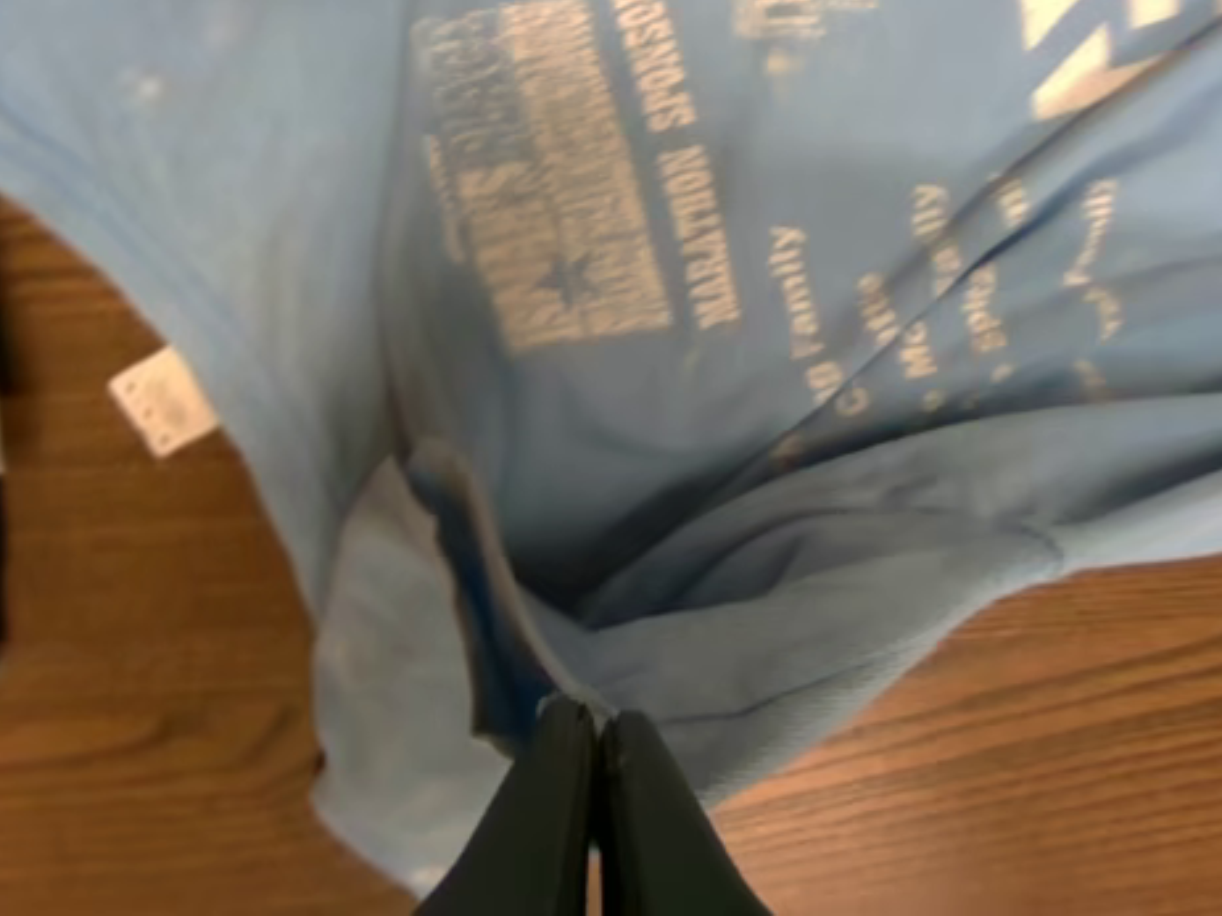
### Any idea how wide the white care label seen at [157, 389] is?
about 2.3 centimeters

